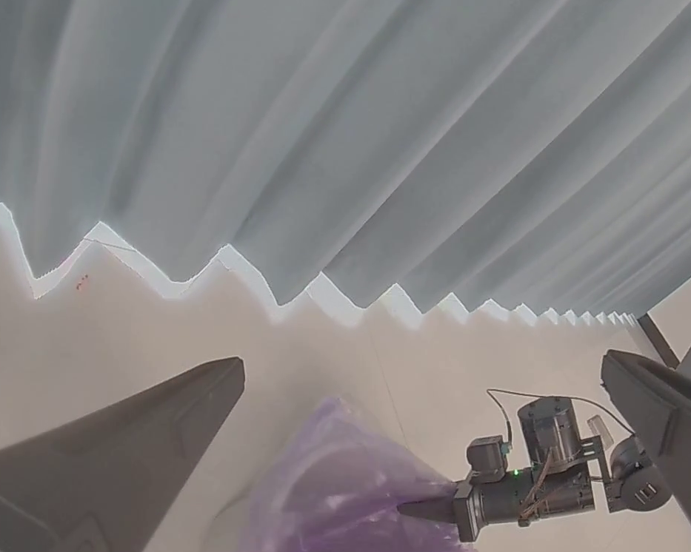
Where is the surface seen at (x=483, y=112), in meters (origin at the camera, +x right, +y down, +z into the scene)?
(0.200, -0.235, 0.501)

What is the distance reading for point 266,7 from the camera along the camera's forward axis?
0.316 meters

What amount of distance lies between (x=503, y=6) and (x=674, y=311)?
8.121ft

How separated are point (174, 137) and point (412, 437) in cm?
64.2

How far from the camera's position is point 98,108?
1.163 feet

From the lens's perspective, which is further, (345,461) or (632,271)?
(632,271)

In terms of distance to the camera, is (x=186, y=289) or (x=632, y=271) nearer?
(x=186, y=289)

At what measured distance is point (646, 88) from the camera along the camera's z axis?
0.472m

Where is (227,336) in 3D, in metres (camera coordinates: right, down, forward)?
(-0.193, 0.102, 0.643)

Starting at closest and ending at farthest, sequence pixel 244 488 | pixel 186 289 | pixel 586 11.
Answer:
pixel 586 11, pixel 244 488, pixel 186 289

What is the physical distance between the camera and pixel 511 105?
1.572 feet

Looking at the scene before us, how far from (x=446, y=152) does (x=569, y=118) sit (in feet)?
0.644

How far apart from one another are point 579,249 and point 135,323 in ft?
3.388

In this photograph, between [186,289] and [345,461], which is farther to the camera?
[186,289]

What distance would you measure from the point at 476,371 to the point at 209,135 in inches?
31.96

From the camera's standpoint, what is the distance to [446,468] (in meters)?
0.719

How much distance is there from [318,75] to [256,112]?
0.078m

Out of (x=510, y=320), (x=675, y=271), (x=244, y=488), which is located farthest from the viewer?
(x=675, y=271)

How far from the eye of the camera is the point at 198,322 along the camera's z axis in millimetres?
625

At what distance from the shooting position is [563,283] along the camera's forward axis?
1.119 meters

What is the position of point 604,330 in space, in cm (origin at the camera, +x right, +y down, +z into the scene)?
(122.7, 32.6, 163.0)

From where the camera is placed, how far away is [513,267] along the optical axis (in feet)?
2.929

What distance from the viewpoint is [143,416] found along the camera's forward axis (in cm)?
7.2
